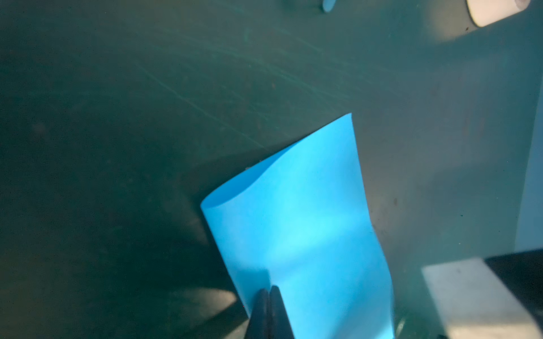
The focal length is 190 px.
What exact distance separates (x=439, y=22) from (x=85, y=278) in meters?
0.254

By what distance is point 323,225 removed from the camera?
0.110 m

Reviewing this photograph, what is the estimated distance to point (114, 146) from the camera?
0.202 ft

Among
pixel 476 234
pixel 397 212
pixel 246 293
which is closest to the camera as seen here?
pixel 246 293

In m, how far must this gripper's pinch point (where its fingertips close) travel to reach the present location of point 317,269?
0.035

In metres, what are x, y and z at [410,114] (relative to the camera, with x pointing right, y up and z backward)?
(0.107, 0.044, -0.143)

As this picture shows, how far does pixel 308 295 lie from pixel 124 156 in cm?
11.2

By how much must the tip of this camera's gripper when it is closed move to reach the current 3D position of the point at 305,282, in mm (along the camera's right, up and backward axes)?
(22, -6, -15)

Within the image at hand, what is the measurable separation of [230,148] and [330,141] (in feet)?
0.187

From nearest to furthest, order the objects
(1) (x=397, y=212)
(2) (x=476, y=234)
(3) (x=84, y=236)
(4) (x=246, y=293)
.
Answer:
1. (3) (x=84, y=236)
2. (4) (x=246, y=293)
3. (1) (x=397, y=212)
4. (2) (x=476, y=234)

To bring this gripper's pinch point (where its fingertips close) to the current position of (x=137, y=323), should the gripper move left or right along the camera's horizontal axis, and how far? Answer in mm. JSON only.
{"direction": "left", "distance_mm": 49}

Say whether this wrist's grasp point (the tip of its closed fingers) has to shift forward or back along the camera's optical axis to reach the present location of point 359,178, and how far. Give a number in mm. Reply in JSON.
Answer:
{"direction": "forward", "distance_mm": 29}

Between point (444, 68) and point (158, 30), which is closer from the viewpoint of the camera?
point (158, 30)

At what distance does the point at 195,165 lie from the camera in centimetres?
7.5

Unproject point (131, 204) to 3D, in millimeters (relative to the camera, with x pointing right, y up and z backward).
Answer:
(-48, -9, -66)

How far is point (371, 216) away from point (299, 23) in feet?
0.394

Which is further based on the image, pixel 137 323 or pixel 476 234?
pixel 476 234

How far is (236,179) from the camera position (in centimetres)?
8.3

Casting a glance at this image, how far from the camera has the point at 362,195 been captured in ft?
0.415

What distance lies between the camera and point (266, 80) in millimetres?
84

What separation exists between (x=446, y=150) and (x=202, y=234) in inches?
8.96

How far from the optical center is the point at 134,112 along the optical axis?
0.063 metres

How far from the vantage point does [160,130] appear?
6.7cm

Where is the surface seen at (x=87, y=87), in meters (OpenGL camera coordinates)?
(-0.055, 0.025, -0.057)

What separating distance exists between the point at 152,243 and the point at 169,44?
0.067 metres

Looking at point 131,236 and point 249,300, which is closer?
point 131,236

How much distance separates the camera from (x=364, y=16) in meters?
0.107
